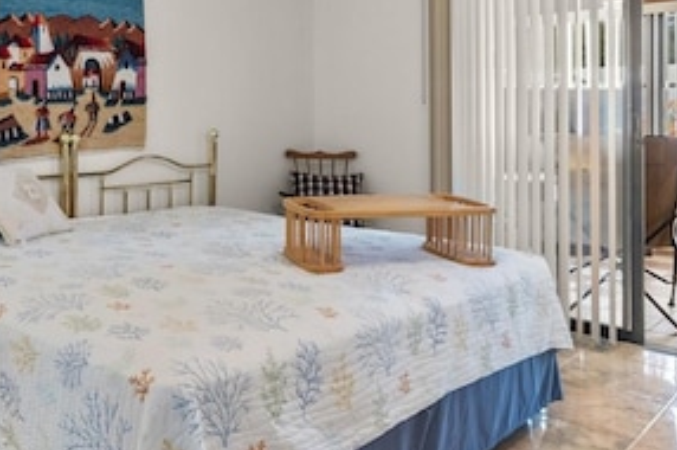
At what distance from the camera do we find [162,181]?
4.10 metres

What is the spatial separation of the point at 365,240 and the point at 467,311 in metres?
0.69

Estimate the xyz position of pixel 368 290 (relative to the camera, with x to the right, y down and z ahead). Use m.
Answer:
(0.07, 0.20, 2.38)

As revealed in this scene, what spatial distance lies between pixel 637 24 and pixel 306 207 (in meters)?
2.44

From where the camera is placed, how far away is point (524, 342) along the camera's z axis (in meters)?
2.86

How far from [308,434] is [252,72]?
3224 mm

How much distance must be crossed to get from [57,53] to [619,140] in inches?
121

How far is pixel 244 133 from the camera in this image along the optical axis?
4.66 m

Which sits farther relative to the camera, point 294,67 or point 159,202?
point 294,67

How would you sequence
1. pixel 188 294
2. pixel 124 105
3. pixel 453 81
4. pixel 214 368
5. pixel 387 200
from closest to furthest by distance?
pixel 214 368 < pixel 188 294 < pixel 387 200 < pixel 124 105 < pixel 453 81

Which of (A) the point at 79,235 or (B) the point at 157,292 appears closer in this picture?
(B) the point at 157,292

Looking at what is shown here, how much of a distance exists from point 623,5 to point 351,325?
9.60 feet

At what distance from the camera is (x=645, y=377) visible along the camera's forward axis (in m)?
3.82

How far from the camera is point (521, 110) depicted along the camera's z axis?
4388 millimetres

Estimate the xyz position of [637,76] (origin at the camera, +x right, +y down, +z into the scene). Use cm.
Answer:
(155, -82, 414)

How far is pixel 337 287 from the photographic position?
2.37m

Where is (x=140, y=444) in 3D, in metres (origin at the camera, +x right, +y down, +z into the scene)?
(-0.43, 0.47, 1.53)

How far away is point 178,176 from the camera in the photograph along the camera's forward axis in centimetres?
421

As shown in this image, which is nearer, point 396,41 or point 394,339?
point 394,339

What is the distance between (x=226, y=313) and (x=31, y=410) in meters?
0.59

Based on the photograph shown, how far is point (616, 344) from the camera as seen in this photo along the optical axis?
434 cm

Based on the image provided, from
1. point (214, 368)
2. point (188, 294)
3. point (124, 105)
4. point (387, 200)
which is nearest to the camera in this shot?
point (214, 368)

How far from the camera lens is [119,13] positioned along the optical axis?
145 inches
